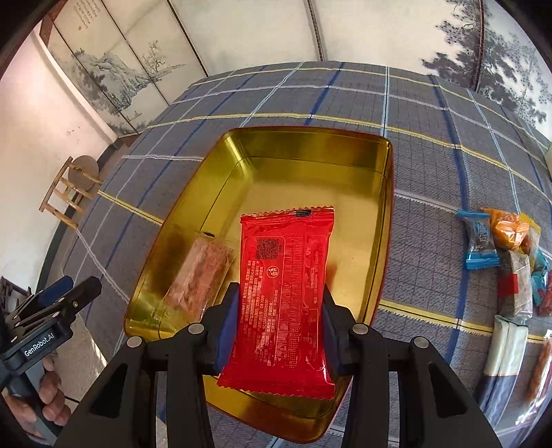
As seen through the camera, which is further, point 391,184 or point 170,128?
point 170,128

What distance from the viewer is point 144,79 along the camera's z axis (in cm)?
81.6

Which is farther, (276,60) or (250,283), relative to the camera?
(276,60)

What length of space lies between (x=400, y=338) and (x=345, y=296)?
58mm

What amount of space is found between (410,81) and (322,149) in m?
0.33

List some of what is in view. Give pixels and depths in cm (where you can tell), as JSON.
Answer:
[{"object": "plaid cloth", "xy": [431, 172], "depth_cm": 18.3}, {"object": "gold tin", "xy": [293, 151], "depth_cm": 22.0}, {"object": "red snack packet", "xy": [284, 296], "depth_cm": 10.6}, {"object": "clear-wrapped pinkish snack", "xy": [200, 275]}]

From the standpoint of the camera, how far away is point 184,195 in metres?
0.18

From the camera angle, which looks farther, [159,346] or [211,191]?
[211,191]

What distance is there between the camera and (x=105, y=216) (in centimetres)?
30.8

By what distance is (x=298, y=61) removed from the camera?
53.4cm

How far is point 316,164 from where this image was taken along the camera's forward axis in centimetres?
22.1

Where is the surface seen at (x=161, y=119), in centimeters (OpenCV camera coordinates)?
(-30.7, -30.4, 44.5)

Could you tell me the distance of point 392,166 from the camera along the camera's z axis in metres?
0.14

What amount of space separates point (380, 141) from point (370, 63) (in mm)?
549

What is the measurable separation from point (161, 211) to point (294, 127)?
0.662 feet

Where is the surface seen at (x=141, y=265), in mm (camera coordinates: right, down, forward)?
(-168, 40, 223)

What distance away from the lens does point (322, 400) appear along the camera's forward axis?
12.0cm

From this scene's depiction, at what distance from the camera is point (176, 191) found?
0.27m
